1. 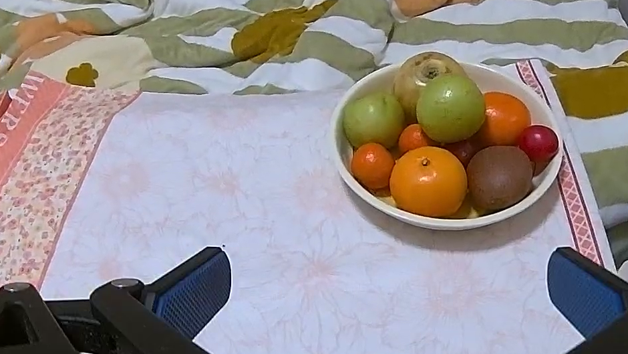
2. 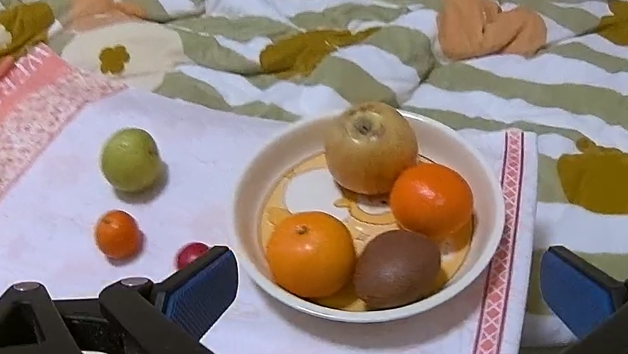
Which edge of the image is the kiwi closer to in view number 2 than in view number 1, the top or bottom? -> Bottom.
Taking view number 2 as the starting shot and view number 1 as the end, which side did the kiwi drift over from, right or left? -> Left.
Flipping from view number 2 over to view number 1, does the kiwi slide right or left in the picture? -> Right.
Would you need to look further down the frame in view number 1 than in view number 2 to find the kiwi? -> No.
